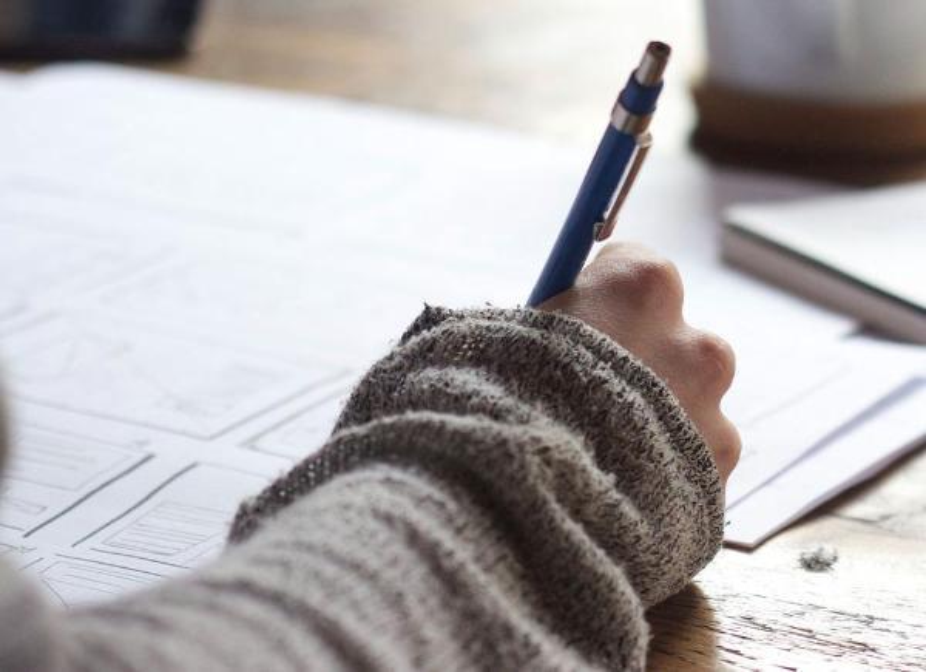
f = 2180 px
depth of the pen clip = 27.7 inches
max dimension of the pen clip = 1.5 inches
